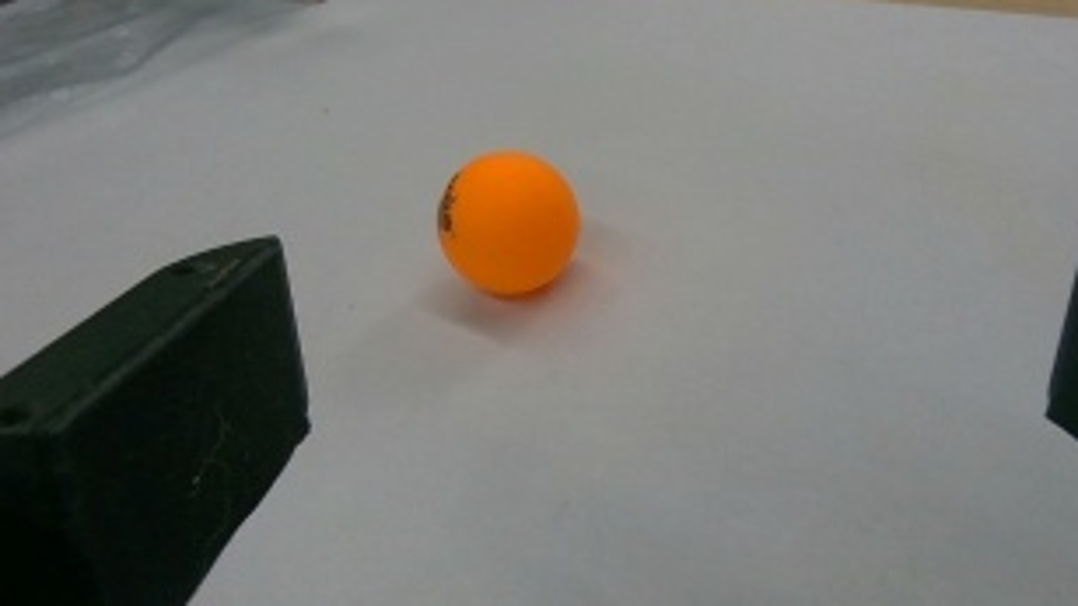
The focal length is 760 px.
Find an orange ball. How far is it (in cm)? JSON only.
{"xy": [509, 222], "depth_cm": 20.3}
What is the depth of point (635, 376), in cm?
19.3
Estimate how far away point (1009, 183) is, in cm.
24.7
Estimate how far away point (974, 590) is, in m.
0.14
